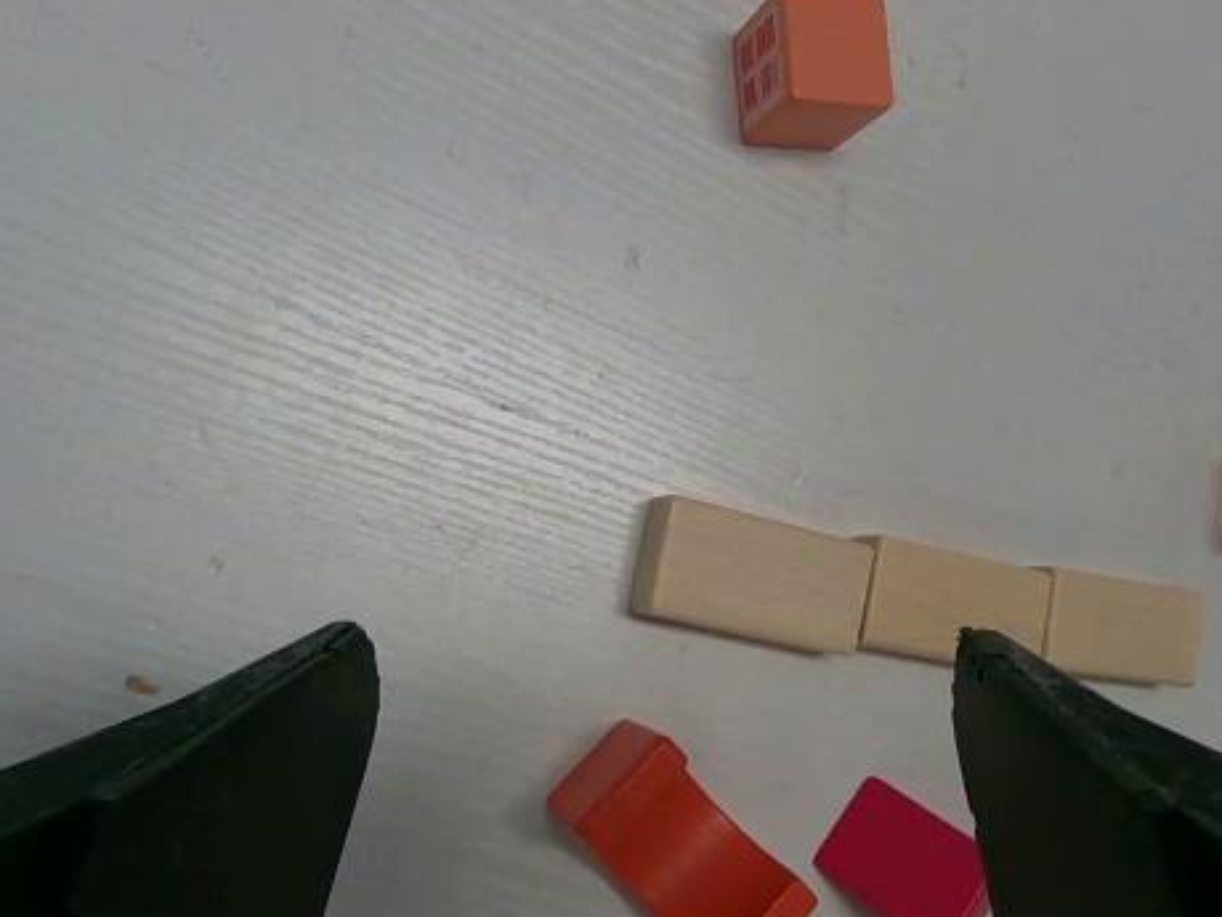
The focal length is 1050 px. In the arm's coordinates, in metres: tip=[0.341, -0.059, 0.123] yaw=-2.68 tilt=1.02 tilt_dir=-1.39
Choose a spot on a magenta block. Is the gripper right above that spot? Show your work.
Magenta block: at (891, 854)
Where the gripper would land: (486, 634)
Gap right in the picture ≈ 0.106 m
Gap up in the picture ≈ -0.059 m
Picture right, in the arm's axes = (cos(yaw), sin(yaw)) = (cos(-2.68), sin(-2.68)) = (-0.895, -0.445)
Picture up, in the arm's axes = (-sin(yaw), cos(yaw)) = (0.445, -0.895)
Move = gap right × picture right + gap up × picture up = 0.106 × (-0.895, -0.445) + (-0.059) × (0.445, -0.895) = (-0.121, 0.006) m
Target = tip + move = (0.341, -0.059) + (-0.121, 0.006) = (0.220, -0.053) m
Distance to move = √((-0.121)² + 0.006²) = 0.121 m
Lined up (within 0.02 m)? 0.121 ≥ 0.02, so no
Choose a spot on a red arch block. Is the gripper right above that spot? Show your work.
Red arch block: at (630, 801)
Where the gripper would land: (486, 634)
Gap right in the picture ≈ 0.026 m
Gap up in the picture ≈ -0.037 m
Picture right, in the arm's axes = (cos(yaw), sin(yaw)) = (cos(-2.68), sin(-2.68)) = (-0.895, -0.445)
Picture up, in the arm's axes = (-sin(yaw), cos(yaw)) = (0.445, -0.895)
Move = gap right × picture right + gap up × picture up = 0.026 × (-0.895, -0.445) + (-0.037) × (0.445, -0.895) = (-0.040, 0.022) m
Target = tip + move = (0.341, -0.059) + (-0.040, 0.022) = (0.301, -0.037) m
Distance to move = √((-0.040)² + 0.022²) = 0.046 m
Lined up (within 0.02 m)? 0.046 ≥ 0.02, so no
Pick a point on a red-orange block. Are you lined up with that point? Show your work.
Red-orange block: at (814, 83)
Where the gripper would land: (486, 634)
Gap right in the picture ≈ 0.070 m
Gap up in the picture ≈ 0.135 m
Picture right, in the arm's axes = (cos(yaw), sin(yaw)) = (cos(-2.68), sin(-2.68)) = (-0.895, -0.445)
Picture up, in the arm's axes = (-sin(yaw), cos(yaw)) = (0.445, -0.895)
Move = gap right × picture right + gap up × picture up = 0.070 × (-0.895, -0.445) + 0.135 × (0.445, -0.895) = (-0.003, -0.152) m
Target = tip + move = (0.341, -0.059) + (-0.003, -0.152) = (0.338, -0.211) m
Distance to move = √((-0.003)² + (-0.152)²) = 0.152 m
Lined up (within 0.02 m)? 0.152 ≥ 0.02, so no
